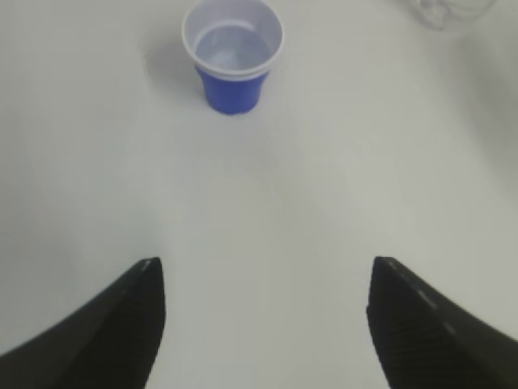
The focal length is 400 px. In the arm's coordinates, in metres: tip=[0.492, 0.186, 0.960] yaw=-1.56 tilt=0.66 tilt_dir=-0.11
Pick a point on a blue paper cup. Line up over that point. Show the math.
Blue paper cup: at (232, 36)
Spot straight below the gripper: (239, 294)
Error right in the image ≈ -0.012 m
Error up in the image ≈ 0.206 m
Image right, in the arm's axes = (cos(yaw), sin(yaw)) = (cos(-1.56), sin(-1.56)) = (0.011, -1.000)
Image up, in the arm's axes = (-sin(yaw), cos(yaw)) = (1.000, 0.011)
Move = error right * image right + error up * image up = -0.012 * (0.011, -1.000) + 0.206 * (1.000, 0.011) = (0.206, 0.014) m
New position = tip + move = (0.492, 0.186) + (0.206, 0.014) = (0.698, 0.200) m
Length of the move = sqrt(0.206^2 + 0.014^2) = 0.206 m
Lined up before the move (within 0.02 m)? 0.206 >= 0.02, so no
